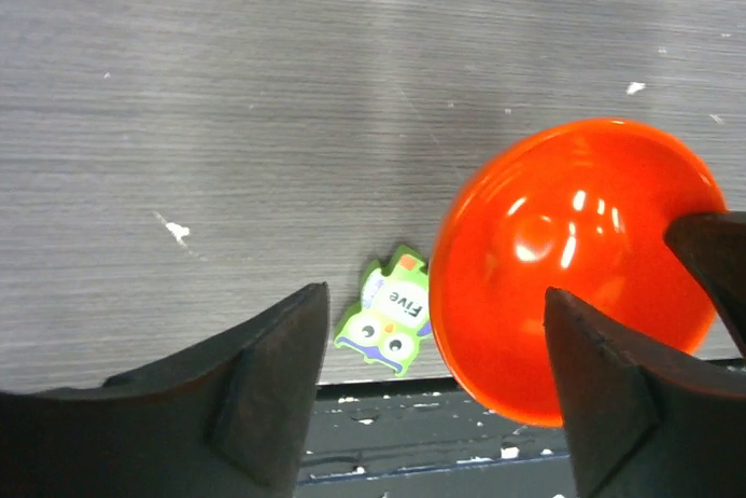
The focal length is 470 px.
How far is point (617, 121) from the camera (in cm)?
14.3
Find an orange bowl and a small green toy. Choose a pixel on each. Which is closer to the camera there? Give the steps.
Orange bowl: pixel (561, 215), depth ≈ 18.0 cm
Small green toy: pixel (383, 326), depth ≈ 27.1 cm
Comparison: 18.0 < 27.1
Closer to the camera: orange bowl
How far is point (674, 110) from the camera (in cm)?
29.3
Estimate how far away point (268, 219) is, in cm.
26.0
